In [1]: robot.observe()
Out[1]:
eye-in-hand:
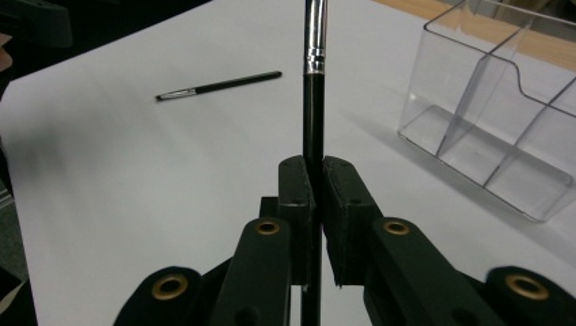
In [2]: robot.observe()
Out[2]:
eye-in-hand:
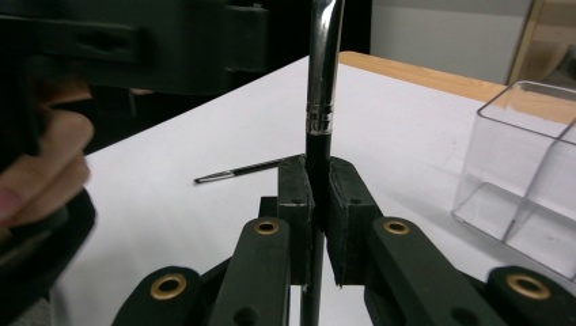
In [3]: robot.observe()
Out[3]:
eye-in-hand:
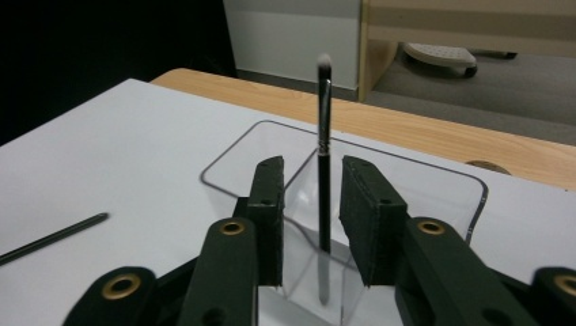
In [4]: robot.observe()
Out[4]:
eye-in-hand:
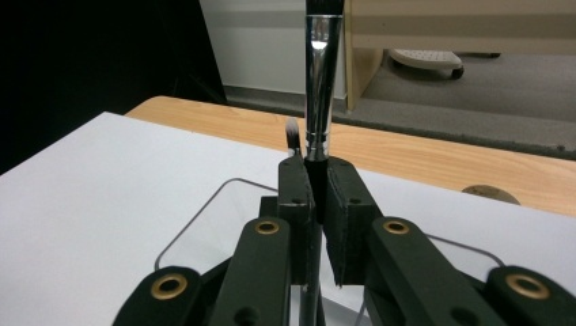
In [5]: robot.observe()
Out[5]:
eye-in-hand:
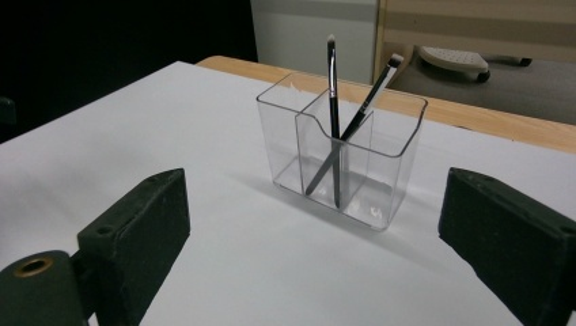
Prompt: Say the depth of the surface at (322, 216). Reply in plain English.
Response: I'd say 27.5 centimeters.

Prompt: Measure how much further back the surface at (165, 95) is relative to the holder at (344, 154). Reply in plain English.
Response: Something like 28.0 centimeters.

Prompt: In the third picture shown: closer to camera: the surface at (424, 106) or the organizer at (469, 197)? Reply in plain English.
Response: The nearer one is the organizer at (469, 197).

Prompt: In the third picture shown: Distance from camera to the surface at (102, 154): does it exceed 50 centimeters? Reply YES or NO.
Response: NO

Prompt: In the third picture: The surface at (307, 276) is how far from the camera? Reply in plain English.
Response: That's 15.8 centimeters.

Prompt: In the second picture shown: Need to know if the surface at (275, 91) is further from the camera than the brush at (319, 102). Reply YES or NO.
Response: YES

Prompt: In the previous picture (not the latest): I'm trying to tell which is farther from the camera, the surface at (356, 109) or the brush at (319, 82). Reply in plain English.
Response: That's the surface at (356, 109).

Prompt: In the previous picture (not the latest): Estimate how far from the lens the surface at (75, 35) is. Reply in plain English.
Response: Approximately 100.8 centimeters.

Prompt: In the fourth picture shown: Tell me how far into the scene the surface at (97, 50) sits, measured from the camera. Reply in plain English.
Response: 107.8 centimeters from the camera.

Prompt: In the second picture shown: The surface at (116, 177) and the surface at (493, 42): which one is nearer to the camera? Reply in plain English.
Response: Looks like the surface at (116, 177).

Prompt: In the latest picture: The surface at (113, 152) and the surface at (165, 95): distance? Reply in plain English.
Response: 15.5 centimeters

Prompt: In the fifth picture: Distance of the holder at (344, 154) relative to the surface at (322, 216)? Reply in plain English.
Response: About 7.6 centimeters, straight-line.

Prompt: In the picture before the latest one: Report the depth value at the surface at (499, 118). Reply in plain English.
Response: Looks like 127.0 centimeters.

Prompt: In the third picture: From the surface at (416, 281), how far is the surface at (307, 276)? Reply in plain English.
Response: It's about 9.9 centimeters.

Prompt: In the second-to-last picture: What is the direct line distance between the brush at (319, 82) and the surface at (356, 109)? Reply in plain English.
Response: They're about 146.3 centimeters apart.

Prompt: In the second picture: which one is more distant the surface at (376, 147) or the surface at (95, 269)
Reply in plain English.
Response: The surface at (376, 147), it's more distant.

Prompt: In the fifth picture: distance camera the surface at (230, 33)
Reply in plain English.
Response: Around 149.2 centimeters.

